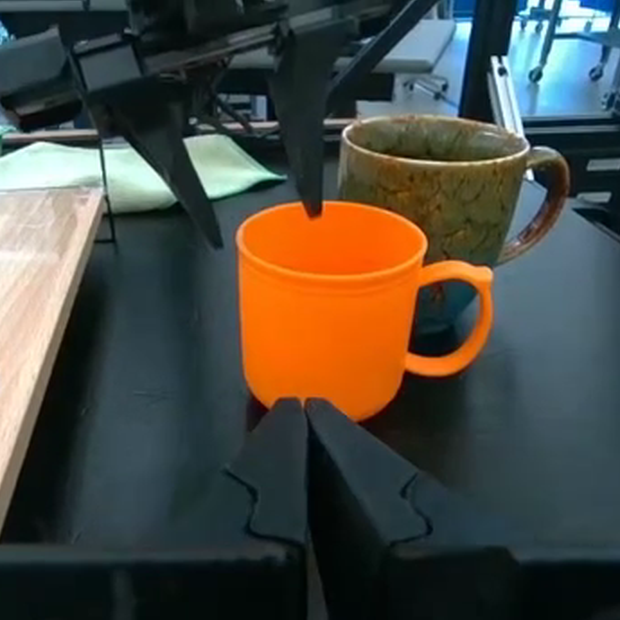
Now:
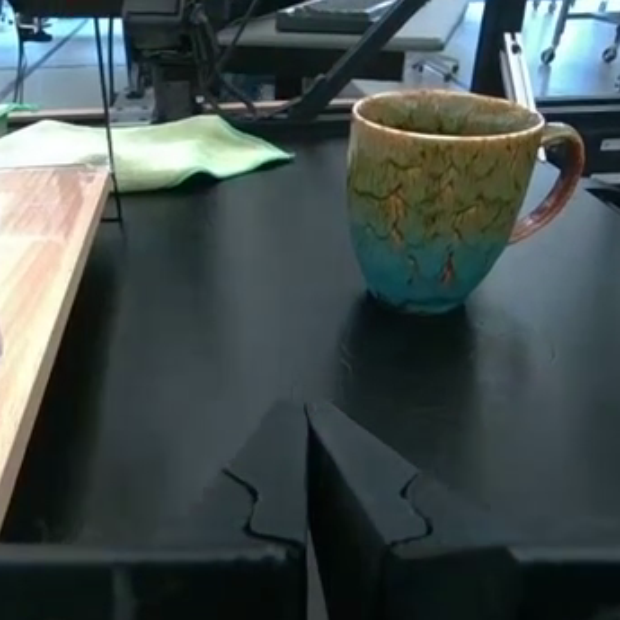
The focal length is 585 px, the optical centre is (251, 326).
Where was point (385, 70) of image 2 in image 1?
[375, 91]
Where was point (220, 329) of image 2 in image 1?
[212, 351]
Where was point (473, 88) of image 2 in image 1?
[461, 110]
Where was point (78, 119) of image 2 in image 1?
[71, 141]
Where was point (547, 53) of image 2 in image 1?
[534, 72]
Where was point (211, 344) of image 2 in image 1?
[204, 365]
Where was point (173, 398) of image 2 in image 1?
[166, 420]
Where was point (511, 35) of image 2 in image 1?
[497, 58]
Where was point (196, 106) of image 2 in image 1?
[189, 128]
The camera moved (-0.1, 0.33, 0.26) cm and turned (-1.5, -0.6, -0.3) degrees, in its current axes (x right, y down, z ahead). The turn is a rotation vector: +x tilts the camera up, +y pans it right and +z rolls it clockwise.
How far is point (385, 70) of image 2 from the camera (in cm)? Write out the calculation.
Same point in image 1: (375, 91)
Lens distortion: small
With the camera's turn undone = (375, 91) rotated by (1.5, 0.6, 0.3) degrees = (384, 73)
Parallax in y = 73 − 70 = 3 px, too small to triangulate
Depth by eye ≈ 81.1 cm
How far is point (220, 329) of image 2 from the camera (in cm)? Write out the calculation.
Same point in image 1: (212, 351)
Lens distortion: small
With the camera's turn undone = (212, 351) rotated by (1.5, 0.6, 0.3) degrees = (218, 335)
Parallax in y = 335 − 329 = 6 px, too small to triangulate
Depth by eye ≈ 33.9 cm
